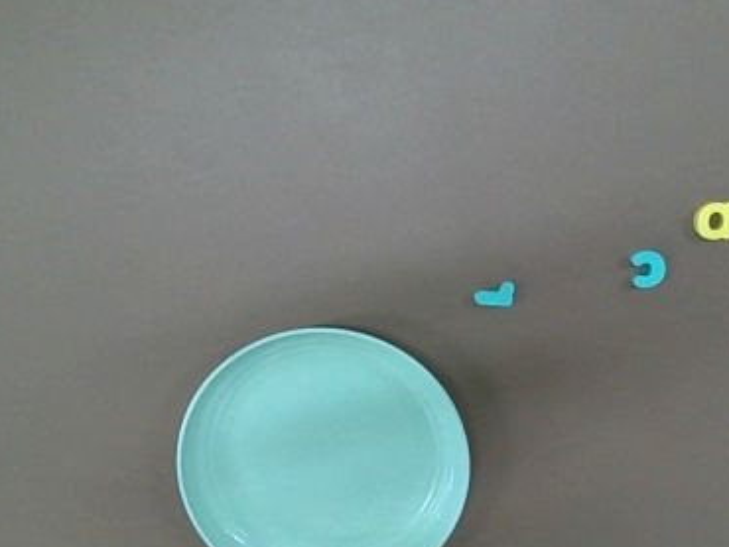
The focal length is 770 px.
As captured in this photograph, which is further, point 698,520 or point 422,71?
point 698,520

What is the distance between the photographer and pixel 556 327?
51.4 cm

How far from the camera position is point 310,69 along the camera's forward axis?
1.627 feet

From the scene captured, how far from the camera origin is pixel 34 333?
1.734ft

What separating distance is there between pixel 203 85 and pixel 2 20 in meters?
0.13

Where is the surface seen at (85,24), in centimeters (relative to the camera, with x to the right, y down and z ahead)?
(-17.3, -15.3, 49.7)

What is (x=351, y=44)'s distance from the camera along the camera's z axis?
1.617ft

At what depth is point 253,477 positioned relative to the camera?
0.53 metres

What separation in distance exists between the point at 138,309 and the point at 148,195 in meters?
0.08

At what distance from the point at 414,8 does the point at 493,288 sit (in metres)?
0.18

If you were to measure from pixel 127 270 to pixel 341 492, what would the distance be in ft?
0.70

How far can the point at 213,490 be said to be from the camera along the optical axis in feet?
1.74

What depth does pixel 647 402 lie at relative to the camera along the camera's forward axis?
20.43 inches

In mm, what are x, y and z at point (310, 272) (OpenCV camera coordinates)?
(-36, 0, 516)

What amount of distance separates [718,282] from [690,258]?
0.03 m

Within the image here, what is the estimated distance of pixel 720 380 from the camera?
20.26 inches

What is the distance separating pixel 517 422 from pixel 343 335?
0.14m

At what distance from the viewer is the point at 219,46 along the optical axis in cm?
49.6

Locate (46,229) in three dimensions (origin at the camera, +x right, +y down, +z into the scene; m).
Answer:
(-0.210, -0.028, 0.517)
